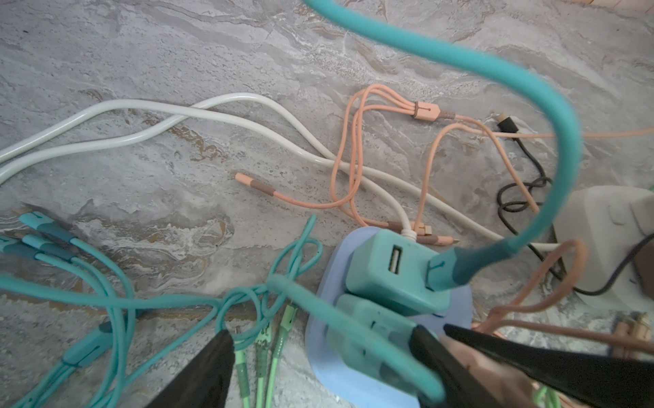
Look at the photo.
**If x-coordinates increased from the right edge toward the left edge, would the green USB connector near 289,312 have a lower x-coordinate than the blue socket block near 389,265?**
no

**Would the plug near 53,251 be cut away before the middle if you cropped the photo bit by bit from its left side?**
yes

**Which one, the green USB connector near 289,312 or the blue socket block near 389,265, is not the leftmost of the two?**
the blue socket block

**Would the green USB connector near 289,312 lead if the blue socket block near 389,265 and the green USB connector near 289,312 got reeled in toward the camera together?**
no

